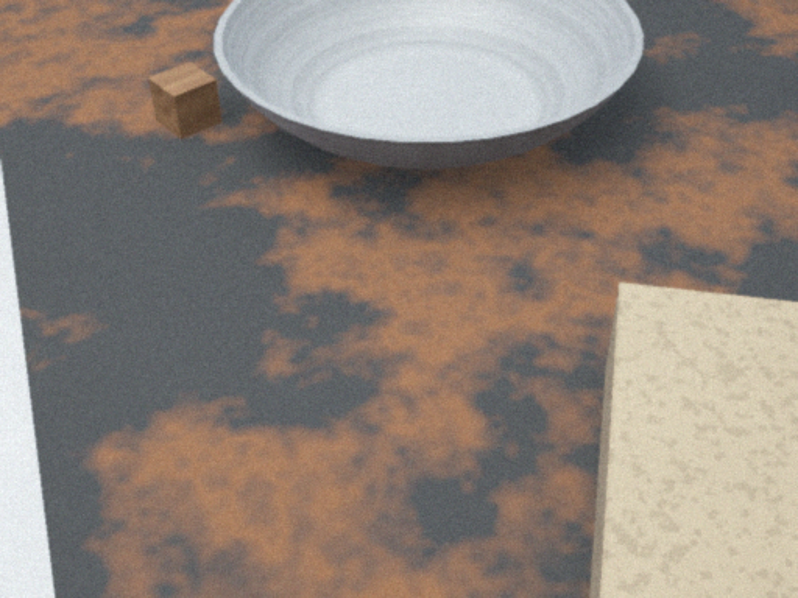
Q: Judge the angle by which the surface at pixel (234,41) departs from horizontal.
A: 59°
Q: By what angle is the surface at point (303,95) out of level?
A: 29°
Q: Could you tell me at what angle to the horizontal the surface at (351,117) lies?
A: 0°
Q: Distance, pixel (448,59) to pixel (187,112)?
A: 11.5 cm
